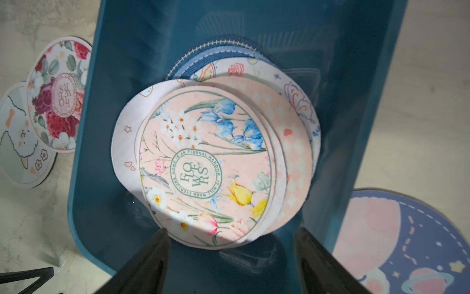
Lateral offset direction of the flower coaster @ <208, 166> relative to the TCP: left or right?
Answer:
left
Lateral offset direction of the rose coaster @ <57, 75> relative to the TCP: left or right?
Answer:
left
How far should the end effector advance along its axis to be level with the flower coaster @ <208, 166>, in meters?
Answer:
0.099
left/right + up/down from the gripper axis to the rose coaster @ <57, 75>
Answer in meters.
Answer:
left: 0.302 / up: 0.063
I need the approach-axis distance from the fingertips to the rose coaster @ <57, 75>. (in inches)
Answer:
9.4
